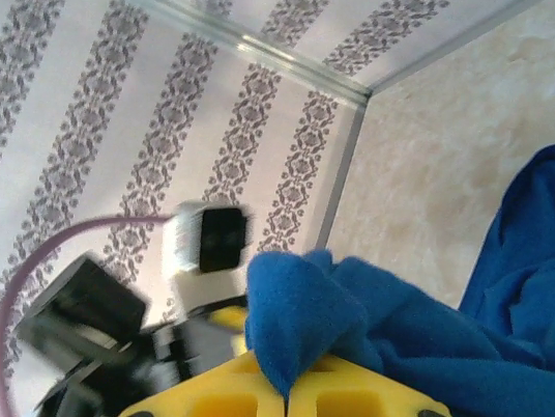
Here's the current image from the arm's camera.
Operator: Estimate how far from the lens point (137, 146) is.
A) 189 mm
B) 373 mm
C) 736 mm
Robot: C
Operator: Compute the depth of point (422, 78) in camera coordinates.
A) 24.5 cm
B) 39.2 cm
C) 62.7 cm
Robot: C
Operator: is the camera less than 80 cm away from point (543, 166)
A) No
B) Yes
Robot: B
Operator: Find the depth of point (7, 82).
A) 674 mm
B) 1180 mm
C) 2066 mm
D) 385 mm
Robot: A
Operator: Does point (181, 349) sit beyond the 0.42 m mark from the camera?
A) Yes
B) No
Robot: B
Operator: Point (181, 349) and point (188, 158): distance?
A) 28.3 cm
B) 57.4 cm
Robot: B
